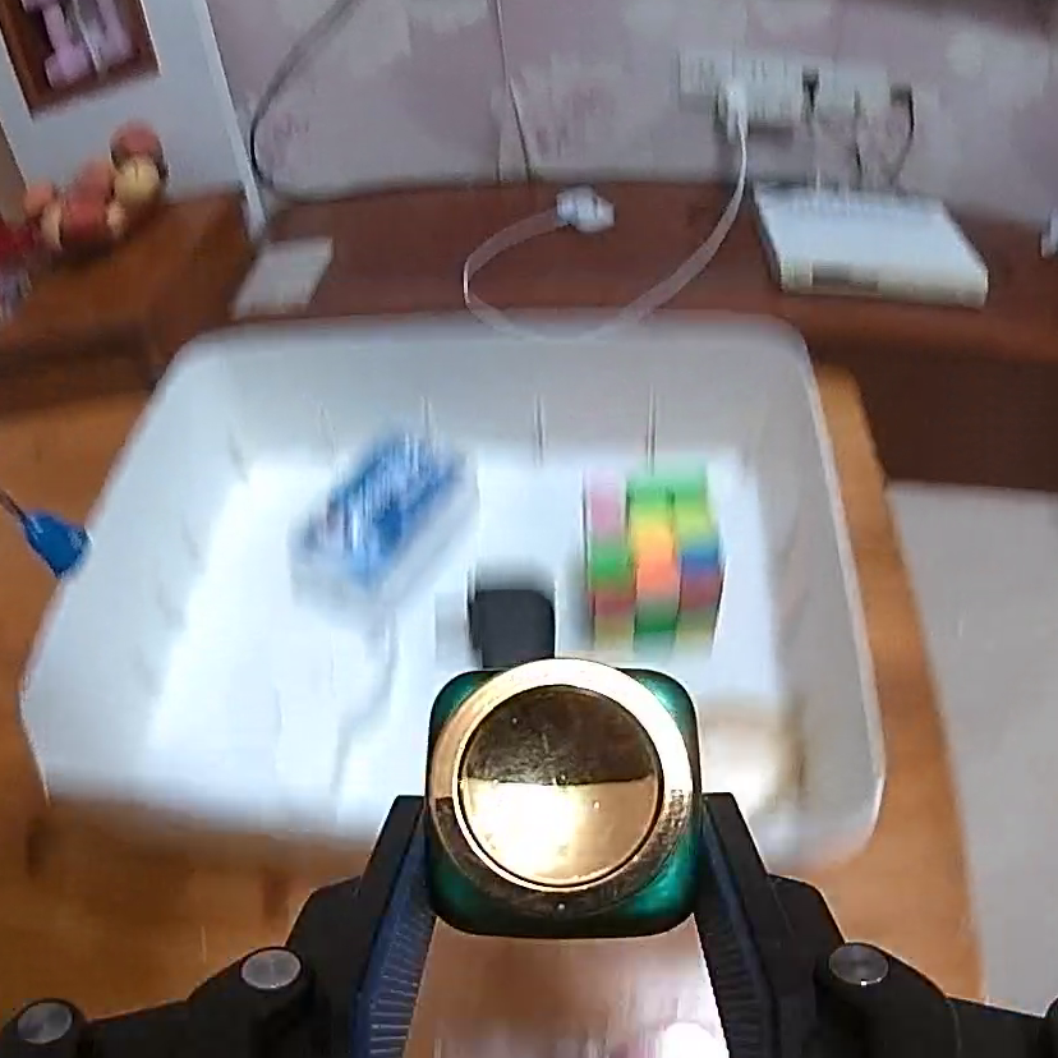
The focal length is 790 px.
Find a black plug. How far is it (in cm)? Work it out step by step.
Location: (509, 621)
Edges: (468, 631), (555, 615)
Apparent span = sqrt((555 - 468)^2 + (631 - 615)^2) = 88 px
Actual span ≈ 3.6 cm
Depth = focal length * actual span / apparent span = 790 * 3.6 / 88 = 32.3 cm
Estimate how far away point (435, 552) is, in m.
0.362
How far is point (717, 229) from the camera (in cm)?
105.1
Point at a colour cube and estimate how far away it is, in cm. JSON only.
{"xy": [654, 534], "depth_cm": 31.1}
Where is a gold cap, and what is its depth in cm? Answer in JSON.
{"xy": [561, 815], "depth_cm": 9.9}
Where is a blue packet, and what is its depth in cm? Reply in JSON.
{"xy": [381, 504], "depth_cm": 35.3}
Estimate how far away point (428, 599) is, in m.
0.362
